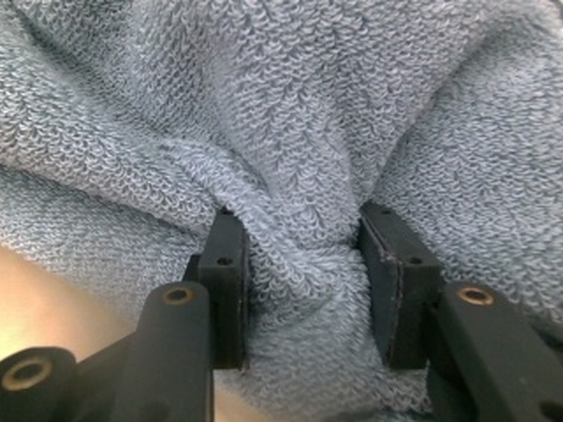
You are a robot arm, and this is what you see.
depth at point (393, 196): 11.9 cm
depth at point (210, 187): 11.0 cm
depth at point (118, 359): 6.7 cm
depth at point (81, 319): 13.0 cm
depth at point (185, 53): 9.9 cm
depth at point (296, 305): 9.2 cm
